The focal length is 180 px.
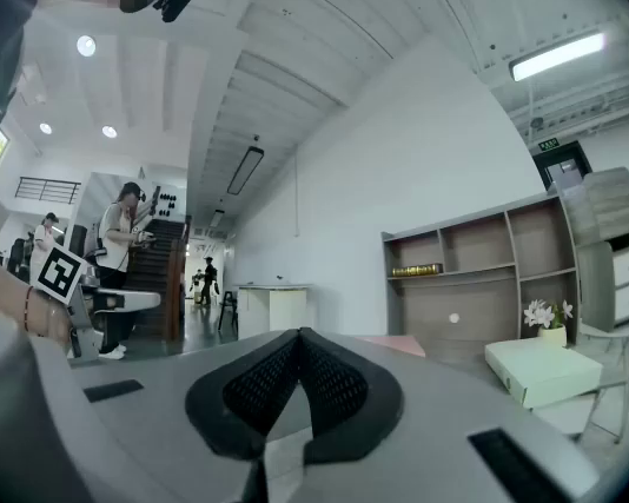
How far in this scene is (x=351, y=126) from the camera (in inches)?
55.73

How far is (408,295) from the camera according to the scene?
3.151 feet

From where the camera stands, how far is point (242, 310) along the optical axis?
172.6cm

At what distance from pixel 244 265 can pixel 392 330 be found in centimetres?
314.1

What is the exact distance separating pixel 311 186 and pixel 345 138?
608 millimetres

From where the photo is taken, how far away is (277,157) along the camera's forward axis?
240.0 cm

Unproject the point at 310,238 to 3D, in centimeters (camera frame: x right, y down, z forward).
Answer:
(-4.0, -13.0, 178.0)

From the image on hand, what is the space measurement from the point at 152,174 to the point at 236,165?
270.4 cm

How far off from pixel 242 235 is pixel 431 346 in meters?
3.87

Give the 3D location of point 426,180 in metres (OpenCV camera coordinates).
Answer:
(0.665, -0.404, 0.917)

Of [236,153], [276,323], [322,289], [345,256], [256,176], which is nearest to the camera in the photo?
[276,323]

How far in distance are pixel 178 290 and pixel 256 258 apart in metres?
1.32

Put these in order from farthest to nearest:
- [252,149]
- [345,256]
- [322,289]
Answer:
1. [252,149]
2. [322,289]
3. [345,256]

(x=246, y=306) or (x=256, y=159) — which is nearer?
(x=246, y=306)

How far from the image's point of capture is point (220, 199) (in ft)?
11.30

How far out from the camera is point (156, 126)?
191.2 centimetres

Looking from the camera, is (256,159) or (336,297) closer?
(336,297)

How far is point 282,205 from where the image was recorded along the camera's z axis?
2.35 meters

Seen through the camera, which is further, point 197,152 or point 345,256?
point 197,152

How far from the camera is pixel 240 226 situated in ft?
13.13

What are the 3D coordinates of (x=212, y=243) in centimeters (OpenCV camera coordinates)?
(-257.5, -19.3, 408.4)

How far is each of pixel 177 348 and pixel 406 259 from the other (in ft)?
7.82

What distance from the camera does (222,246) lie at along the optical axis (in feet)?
13.69
